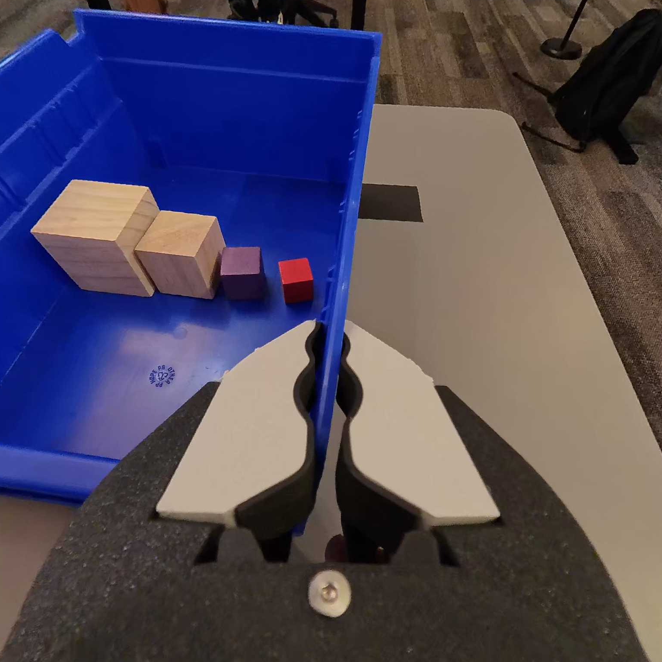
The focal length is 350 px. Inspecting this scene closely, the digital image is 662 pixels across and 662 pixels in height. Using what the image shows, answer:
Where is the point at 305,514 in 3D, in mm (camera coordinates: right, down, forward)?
(-5, 40, 72)

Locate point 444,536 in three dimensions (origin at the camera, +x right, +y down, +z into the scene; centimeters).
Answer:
(2.0, 3.6, 5.8)

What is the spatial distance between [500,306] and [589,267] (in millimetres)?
1340

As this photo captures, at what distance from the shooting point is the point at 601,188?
1560mm

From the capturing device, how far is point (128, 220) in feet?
0.684

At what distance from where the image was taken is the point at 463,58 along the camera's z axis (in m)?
2.254

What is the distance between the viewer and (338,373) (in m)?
0.110

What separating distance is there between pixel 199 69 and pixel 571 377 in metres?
0.331

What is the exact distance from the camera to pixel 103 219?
208mm

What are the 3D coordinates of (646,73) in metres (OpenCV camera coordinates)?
(1.327, -1.066, 1.557)

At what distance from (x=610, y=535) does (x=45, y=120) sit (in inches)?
15.75

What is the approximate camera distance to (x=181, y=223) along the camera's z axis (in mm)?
226

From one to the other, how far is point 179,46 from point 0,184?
0.150m

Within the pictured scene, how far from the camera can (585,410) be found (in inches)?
8.19

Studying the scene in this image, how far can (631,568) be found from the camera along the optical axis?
0.531ft

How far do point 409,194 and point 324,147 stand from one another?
0.275ft

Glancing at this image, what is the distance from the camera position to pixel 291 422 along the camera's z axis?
80 mm

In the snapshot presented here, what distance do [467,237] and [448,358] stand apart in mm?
119
